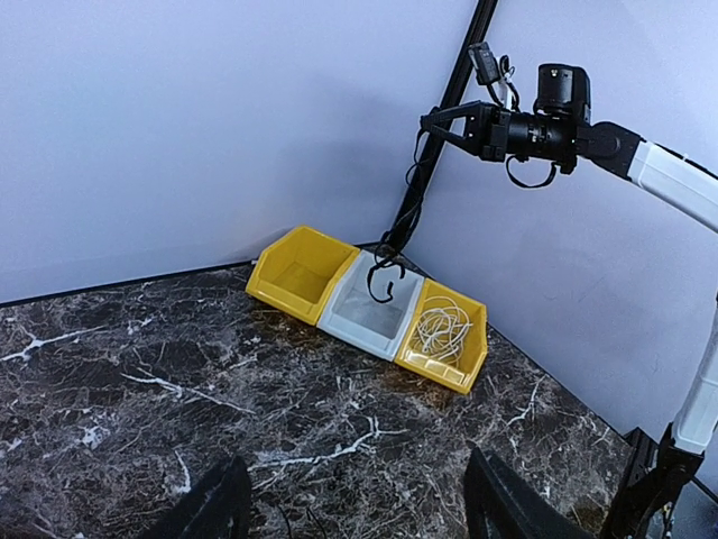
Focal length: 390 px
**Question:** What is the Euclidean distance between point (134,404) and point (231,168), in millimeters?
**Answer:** ~380 millimeters

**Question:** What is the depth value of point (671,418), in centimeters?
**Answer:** ~53.3 centimeters

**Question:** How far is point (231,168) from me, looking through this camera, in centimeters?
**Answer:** ~57.9 centimeters

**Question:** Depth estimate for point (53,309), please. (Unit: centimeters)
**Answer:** ~42.7 centimeters

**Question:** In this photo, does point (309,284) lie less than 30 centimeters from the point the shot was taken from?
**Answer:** no

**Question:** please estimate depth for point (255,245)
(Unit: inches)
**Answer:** ~27.6 inches

